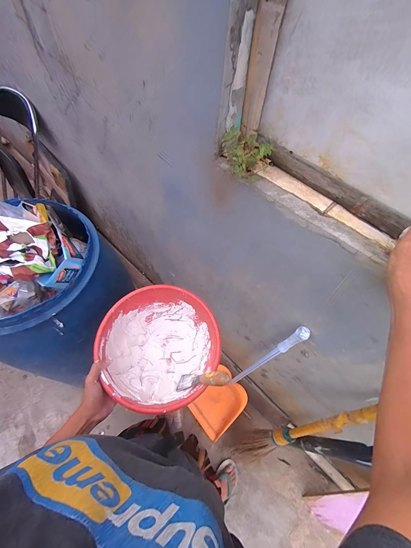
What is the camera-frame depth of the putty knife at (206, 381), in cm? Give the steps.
Edge pixels: (177, 384), (230, 377)
Actual span parallel to the image plane ≈ 10.8 cm
Span in the image = √((230 - 177)² + (384 - 377)²) = 53 px
Focal length ≈ 230 px
Depth = focal length · actual span / span in the image = 230 · 10.8 / 53 = 46.9 cm
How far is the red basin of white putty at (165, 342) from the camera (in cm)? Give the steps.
Edge pixels: (156, 284), (156, 415)
Actual span parallel to the image plane ≈ 29.2 cm
Span in the image = 415 - 284 = 131 px
Depth = focal length · actual span / span in the image = 230 · 29.2 / 131 = 51.3 cm
